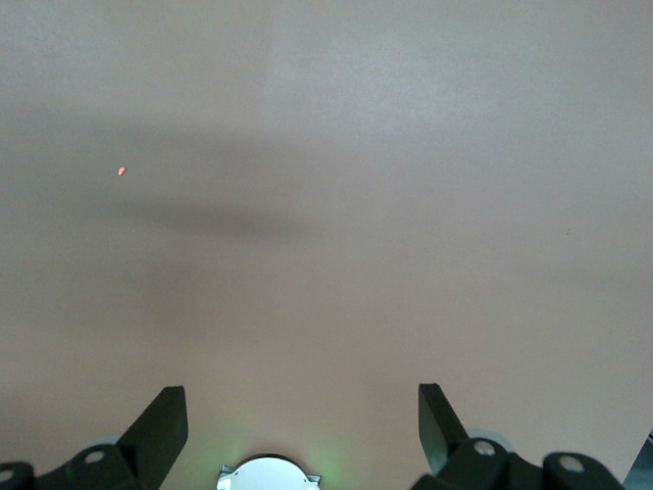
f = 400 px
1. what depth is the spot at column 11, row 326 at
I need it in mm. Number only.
615
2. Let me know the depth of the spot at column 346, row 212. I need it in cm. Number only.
57.3
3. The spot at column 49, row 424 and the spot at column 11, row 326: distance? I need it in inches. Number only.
7.7
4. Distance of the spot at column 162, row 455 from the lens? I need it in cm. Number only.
12.8
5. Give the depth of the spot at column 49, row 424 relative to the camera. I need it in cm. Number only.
67.9
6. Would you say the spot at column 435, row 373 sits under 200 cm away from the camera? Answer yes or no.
yes
